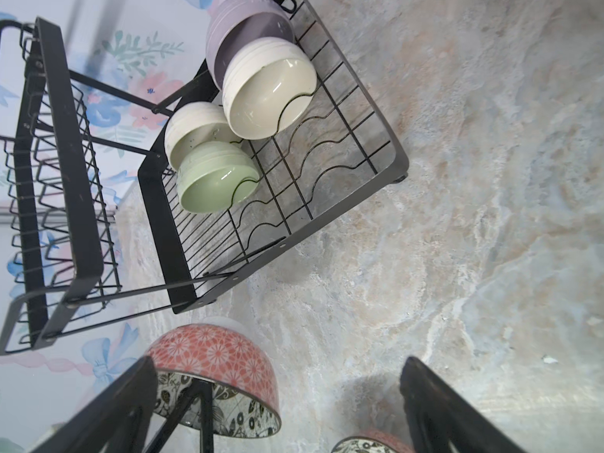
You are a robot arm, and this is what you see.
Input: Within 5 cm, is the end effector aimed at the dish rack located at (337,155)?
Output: no
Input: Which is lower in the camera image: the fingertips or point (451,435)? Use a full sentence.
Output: In the camera image, point (451,435) appears lower than the fingertips.
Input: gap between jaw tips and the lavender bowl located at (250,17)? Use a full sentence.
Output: Right now, the lavender bowl located at (250,17) is 33.6 cm from the gripper tips.
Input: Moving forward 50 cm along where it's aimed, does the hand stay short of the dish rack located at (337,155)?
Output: no
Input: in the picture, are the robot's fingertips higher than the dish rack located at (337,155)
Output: No.
